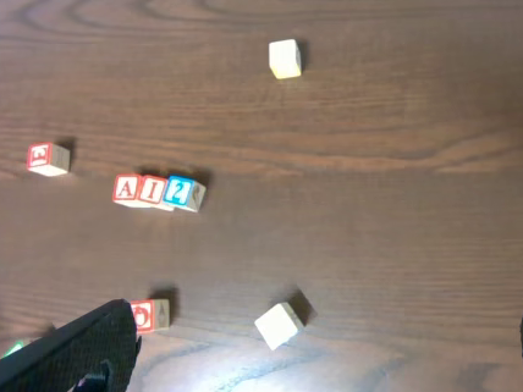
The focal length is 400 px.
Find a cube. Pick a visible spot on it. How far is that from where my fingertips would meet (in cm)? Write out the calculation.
Where the fingertips would meet: pixel (321, 329), depth ≈ 9.5 cm
Cube: pixel (284, 50), depth ≈ 44.5 cm
Ahead = object depth − fingertip depth = 44.5 − 9.5 = 35.0 cm
Right of the fingertips ≈ -4.3 cm
Down from the fingertips ≈ -18.4 cm
Distance = √(ahead² + right² + down²) = √(35.0² + (-4.3)² + (-18.4)²) = 39.8 cm
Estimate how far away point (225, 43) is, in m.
0.499
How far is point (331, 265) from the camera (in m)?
0.402
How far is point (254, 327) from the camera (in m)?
0.399
